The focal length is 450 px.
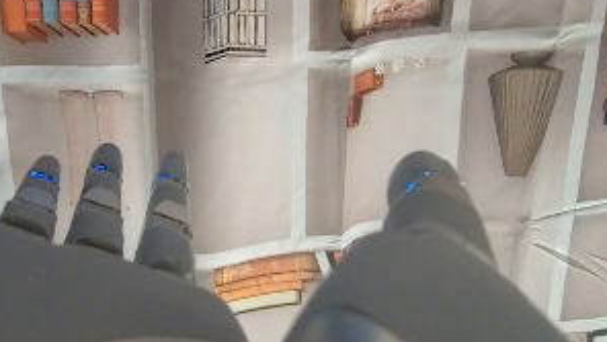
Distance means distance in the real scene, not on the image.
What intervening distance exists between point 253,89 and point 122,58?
14.4 centimetres

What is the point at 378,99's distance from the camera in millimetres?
550

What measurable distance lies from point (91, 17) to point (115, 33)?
0.100ft

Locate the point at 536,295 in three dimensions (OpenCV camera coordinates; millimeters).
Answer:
(273, 141, 696)

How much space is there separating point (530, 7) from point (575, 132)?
152 millimetres

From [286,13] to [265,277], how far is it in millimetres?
279

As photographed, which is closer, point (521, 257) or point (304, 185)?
point (304, 185)

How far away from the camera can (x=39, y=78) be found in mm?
419

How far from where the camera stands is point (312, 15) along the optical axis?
18.76 inches

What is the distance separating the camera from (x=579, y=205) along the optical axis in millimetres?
673

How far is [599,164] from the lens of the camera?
2.177ft

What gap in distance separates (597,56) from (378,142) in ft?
0.82

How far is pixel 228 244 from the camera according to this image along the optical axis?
1.723 feet

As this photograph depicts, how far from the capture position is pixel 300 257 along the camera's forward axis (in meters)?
0.56

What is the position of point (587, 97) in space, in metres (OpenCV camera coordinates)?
(0.302, -0.081, 0.626)

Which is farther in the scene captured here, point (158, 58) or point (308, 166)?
point (308, 166)

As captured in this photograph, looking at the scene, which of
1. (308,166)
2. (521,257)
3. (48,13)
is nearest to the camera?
(48,13)

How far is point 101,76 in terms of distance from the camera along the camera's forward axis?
0.44m

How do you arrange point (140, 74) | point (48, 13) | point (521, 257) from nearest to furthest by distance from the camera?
1. point (48, 13)
2. point (140, 74)
3. point (521, 257)

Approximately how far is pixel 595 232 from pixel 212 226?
0.48 meters

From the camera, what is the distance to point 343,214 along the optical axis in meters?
0.57

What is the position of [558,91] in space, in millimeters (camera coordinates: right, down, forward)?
(267, -86, 609)

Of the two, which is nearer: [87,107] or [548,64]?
[87,107]
